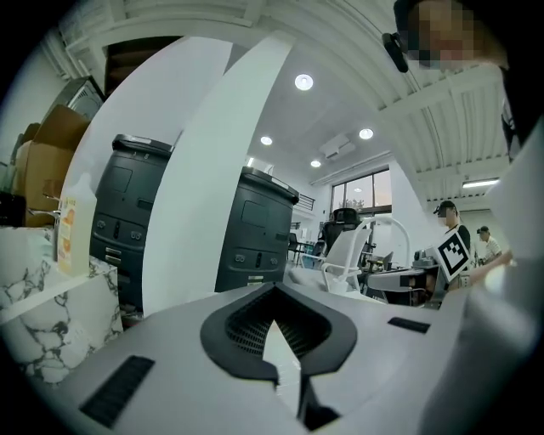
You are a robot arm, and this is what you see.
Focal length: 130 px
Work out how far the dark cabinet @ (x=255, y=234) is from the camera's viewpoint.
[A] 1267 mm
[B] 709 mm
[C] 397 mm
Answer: B
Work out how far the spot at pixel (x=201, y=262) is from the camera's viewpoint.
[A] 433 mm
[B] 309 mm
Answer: B
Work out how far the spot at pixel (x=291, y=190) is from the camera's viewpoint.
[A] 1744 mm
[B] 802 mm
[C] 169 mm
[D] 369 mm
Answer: B
